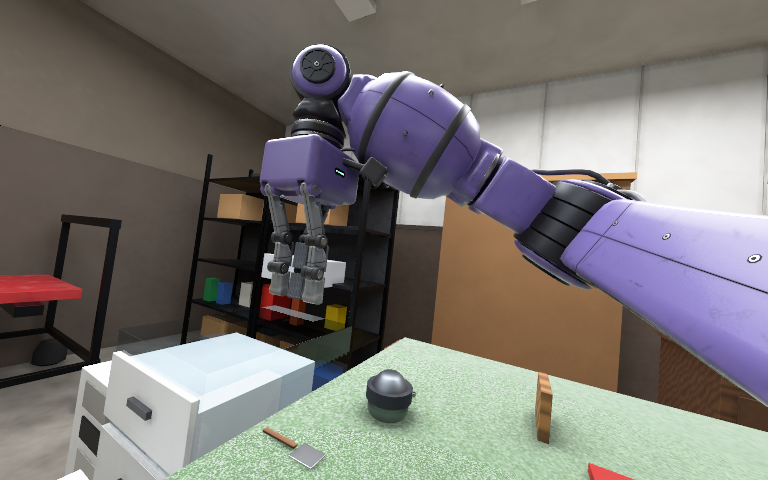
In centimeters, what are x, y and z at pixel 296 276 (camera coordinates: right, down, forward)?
(-10.3, 4.3, 31.8)

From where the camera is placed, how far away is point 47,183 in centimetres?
217.9

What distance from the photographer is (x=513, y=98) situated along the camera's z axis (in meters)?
2.740

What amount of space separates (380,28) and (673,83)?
2424mm

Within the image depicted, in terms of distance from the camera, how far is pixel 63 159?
2244 mm

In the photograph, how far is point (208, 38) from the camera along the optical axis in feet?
8.296

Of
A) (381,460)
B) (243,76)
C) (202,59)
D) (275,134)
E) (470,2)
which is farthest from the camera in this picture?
(275,134)

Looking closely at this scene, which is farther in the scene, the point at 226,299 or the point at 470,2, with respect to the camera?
the point at 226,299

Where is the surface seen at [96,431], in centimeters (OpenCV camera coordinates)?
(-105.2, 70.1, 98.7)

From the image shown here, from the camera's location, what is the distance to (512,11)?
193.1 cm

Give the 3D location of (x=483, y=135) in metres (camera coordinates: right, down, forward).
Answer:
(1.048, -1.100, 2.841)

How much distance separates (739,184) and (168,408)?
11.372ft

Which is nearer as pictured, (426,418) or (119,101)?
(426,418)

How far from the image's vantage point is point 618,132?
2.325m

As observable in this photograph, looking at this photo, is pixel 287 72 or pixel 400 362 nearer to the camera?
pixel 400 362

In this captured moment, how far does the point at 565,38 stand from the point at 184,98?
3.723 metres

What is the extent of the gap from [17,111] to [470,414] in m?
3.560

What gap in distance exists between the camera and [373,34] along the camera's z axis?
227.1 centimetres

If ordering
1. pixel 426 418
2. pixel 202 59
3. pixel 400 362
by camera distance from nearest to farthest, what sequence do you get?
pixel 426 418, pixel 400 362, pixel 202 59

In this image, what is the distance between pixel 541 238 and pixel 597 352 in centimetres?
243.6

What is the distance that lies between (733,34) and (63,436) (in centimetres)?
495.3

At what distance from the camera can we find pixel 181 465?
22.49 inches

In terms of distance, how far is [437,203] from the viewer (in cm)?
299.9
